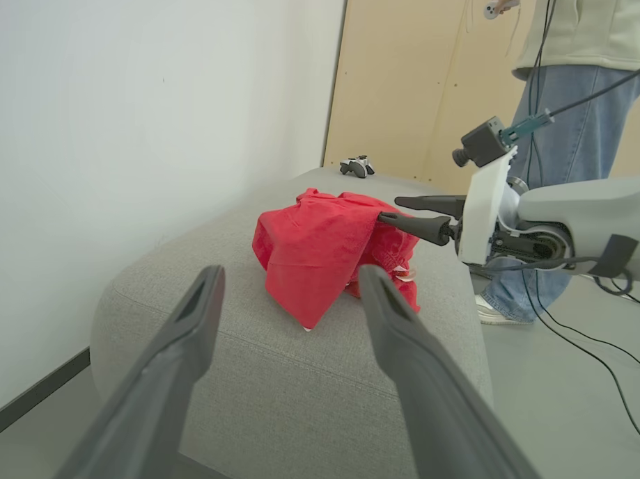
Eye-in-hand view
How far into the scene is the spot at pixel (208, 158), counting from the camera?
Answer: 42.8 inches.
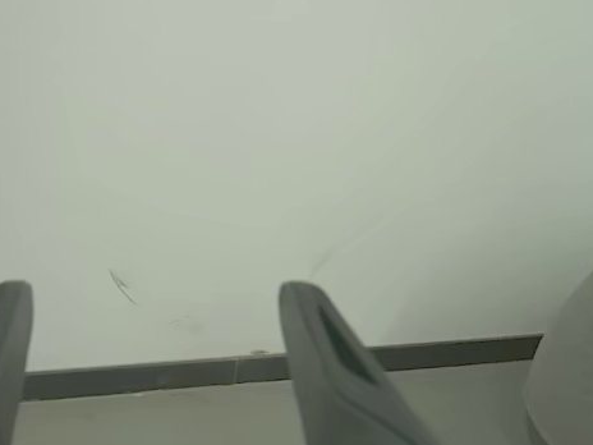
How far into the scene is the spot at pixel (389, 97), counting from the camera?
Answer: 32.5 inches.
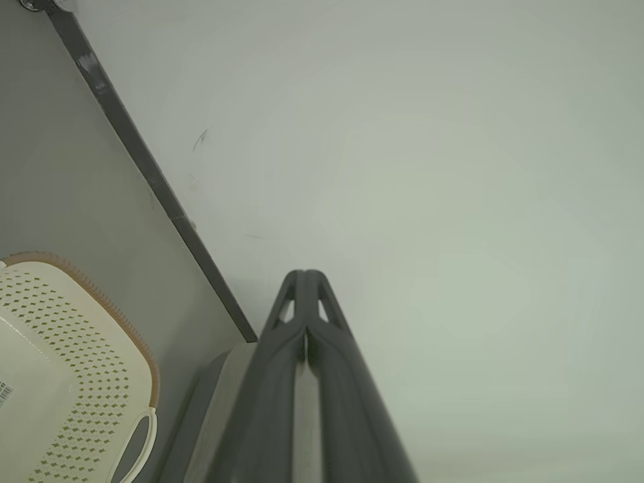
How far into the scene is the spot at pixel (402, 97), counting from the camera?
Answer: 26.8 inches.
